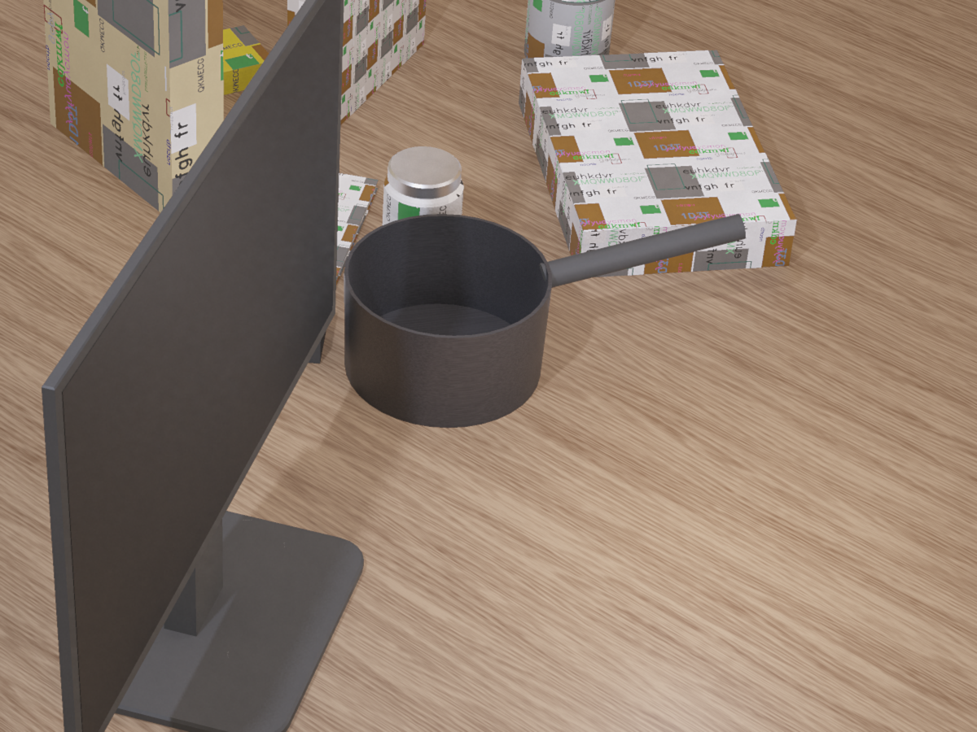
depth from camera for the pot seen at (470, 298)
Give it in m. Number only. 2.15
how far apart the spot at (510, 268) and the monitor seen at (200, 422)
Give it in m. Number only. 0.50
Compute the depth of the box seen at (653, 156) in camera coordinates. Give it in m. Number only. 2.27
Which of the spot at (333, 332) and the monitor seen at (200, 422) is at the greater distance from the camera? spot at (333, 332)
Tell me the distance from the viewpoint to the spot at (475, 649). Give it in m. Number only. 1.84
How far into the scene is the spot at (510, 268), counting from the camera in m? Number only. 2.11
